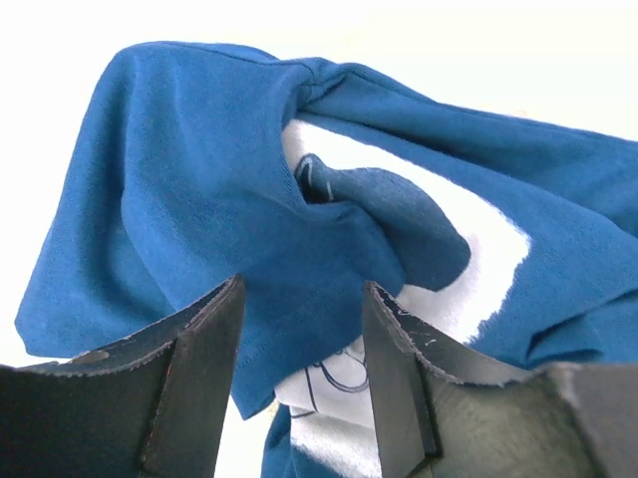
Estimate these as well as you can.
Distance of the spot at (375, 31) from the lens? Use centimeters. It's roughly 19.5 centimeters from the lens.
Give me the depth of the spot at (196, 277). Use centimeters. Close to 14.2 centimeters.
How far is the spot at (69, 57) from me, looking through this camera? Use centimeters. Approximately 18.4 centimeters.
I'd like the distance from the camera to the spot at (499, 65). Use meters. 0.200 meters, roughly.
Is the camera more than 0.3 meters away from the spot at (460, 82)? no
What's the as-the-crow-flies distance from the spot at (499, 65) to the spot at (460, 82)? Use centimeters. Roughly 2.3 centimeters in a straight line.
